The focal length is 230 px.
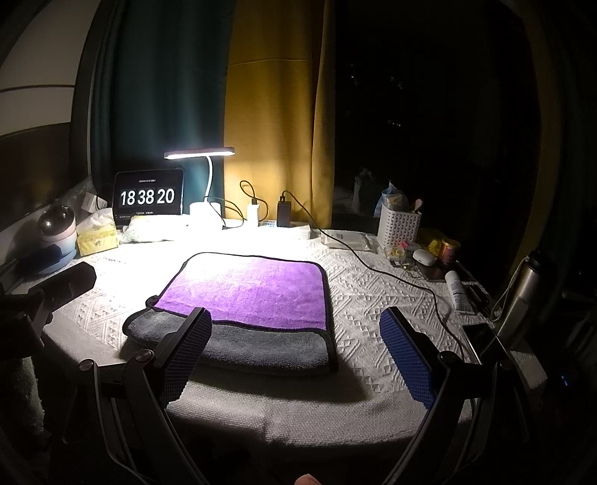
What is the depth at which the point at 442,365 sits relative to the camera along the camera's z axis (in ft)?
0.20

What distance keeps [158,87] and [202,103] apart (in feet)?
0.65

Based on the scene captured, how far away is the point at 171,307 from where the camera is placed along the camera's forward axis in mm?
332

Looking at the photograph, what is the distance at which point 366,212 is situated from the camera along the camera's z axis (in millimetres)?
691

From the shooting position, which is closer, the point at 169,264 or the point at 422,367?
the point at 422,367

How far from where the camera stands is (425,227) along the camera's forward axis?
684 mm

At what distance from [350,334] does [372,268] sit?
0.23 m

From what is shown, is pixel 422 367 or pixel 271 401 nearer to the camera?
pixel 422 367

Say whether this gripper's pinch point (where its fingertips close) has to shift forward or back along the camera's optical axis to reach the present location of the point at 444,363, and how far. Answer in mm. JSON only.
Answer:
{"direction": "back", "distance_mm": 67}

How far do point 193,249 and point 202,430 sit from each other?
1.435 feet

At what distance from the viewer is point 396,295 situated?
0.42 metres

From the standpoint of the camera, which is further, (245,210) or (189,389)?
(245,210)

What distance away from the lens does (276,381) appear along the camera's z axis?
0.24 meters

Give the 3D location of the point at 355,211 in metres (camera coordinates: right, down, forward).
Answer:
(0.183, -0.099, 0.695)

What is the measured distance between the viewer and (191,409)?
186 mm

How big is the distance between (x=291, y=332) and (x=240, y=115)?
562mm

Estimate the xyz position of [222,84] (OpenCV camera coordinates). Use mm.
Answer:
(-218, -470, 538)

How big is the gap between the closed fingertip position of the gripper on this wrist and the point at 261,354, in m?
0.17

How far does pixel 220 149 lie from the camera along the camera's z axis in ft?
1.42

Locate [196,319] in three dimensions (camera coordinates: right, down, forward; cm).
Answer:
(-4.6, 3.5, 9.5)

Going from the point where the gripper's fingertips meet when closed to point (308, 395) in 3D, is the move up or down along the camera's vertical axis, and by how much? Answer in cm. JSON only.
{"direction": "down", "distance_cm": 14.1}

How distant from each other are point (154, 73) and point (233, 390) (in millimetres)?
869

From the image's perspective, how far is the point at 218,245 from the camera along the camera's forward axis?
564 millimetres

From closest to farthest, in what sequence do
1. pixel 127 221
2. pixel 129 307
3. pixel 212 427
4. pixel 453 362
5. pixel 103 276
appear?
pixel 453 362, pixel 212 427, pixel 129 307, pixel 103 276, pixel 127 221

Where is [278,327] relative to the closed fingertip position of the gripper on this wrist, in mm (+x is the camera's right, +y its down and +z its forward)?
(-27, 88, 197)

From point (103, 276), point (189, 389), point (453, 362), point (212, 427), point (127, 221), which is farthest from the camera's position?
point (127, 221)

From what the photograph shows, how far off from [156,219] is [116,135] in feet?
1.30
